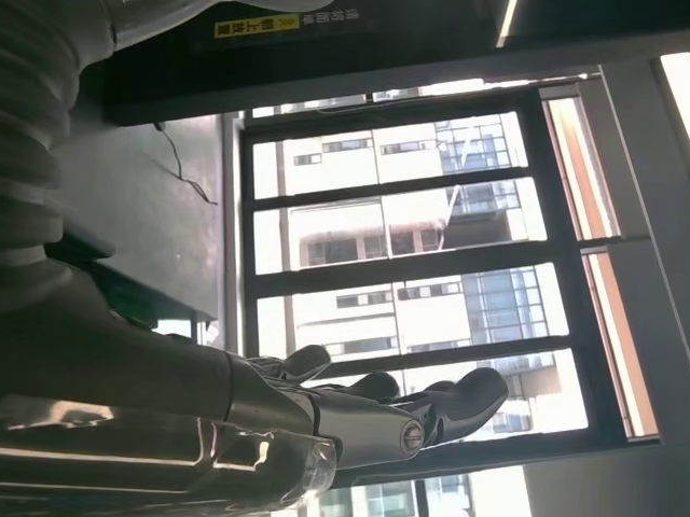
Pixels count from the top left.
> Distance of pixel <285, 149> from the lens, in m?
around 3.80 m
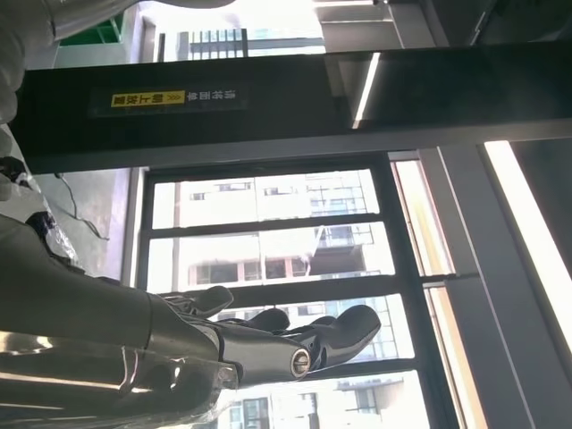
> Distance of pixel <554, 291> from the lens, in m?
around 2.02 m
